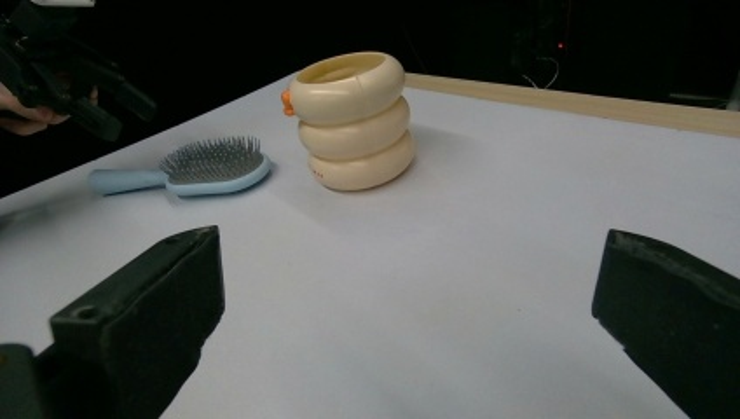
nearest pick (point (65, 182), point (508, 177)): Point (508, 177)
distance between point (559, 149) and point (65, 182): 598 millimetres
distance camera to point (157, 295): 64 millimetres
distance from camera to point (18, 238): 404 millimetres
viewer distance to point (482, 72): 1454 millimetres
